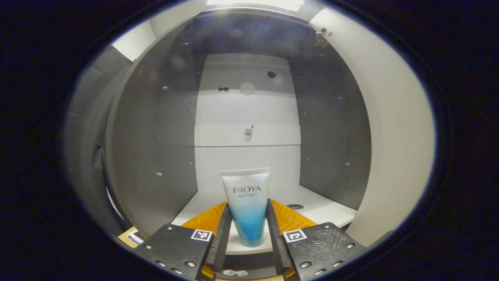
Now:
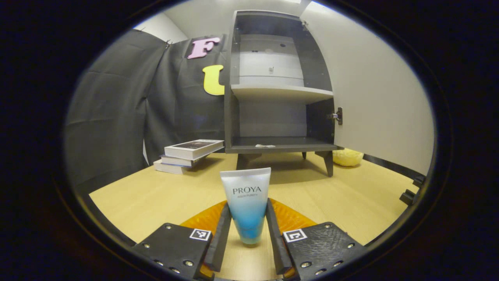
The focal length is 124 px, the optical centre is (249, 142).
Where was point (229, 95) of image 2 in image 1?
moved
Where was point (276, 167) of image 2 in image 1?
hidden
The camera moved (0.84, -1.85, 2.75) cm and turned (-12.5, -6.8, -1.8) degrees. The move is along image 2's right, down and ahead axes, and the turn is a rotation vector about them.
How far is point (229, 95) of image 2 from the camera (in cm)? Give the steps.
Match in image 1: it moved, so can't triangulate
Depth ≈ 21.8 cm
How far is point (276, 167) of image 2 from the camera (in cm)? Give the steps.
Match in image 1: hidden, so can't triangulate
Depth ≈ 34.9 cm
